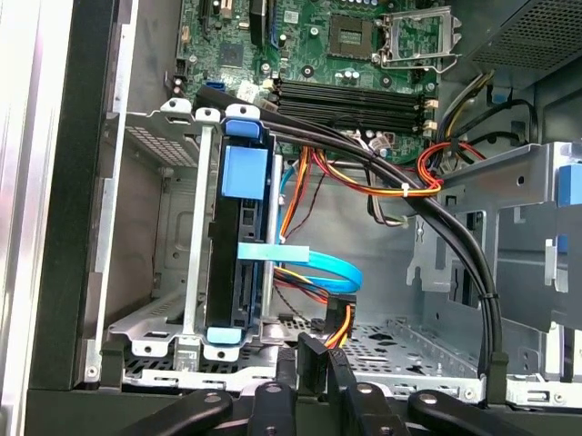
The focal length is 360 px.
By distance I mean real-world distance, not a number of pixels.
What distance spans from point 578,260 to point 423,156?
15.9 cm

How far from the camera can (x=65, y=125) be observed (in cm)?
16.3

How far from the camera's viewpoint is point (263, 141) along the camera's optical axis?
193 millimetres

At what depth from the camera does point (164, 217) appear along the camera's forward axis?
33.1cm

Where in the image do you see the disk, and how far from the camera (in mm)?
(225, 263), 186 mm

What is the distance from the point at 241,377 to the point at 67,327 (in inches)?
3.20

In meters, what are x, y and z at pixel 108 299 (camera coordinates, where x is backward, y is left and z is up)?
(-0.214, 0.109, -0.046)

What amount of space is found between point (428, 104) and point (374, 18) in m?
0.100

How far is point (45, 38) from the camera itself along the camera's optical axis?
335 millimetres

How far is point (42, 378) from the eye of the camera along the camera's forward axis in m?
0.157

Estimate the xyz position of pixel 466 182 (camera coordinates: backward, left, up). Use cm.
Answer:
(-28.1, -13.8, 3.1)

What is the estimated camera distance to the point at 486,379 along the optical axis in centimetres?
18.0

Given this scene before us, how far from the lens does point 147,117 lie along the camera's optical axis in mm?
186

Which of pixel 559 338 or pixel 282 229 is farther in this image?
pixel 282 229

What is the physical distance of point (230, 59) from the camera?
12.92 inches

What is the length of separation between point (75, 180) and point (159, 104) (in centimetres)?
15.7

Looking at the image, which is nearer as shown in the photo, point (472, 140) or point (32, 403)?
point (32, 403)

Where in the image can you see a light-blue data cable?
(318, 264)

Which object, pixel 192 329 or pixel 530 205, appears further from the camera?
pixel 530 205
